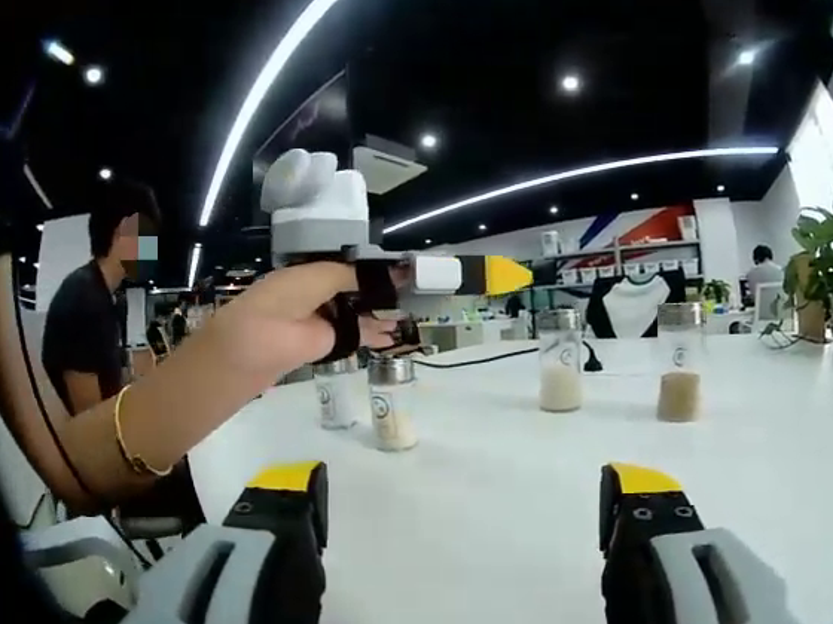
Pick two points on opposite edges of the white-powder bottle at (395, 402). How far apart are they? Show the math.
Physical size ≈ 3.9 cm
Edges: (371, 404), (413, 401)
Apparent size = sqrt((413 - 371)^2 + (404 - 401)^2) = 42 px
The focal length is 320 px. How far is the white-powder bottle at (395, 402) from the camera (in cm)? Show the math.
Distance = focal length * physical size / apparent size = 320 * 3.9 / 42 = 29.7 cm
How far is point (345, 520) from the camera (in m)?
0.164
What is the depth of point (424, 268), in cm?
19.1
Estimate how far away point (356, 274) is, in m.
0.182
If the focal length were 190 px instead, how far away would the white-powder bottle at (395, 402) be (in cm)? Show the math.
Distance = focal length * physical size / apparent size = 190 * 3.9 / 42 = 17.6 cm
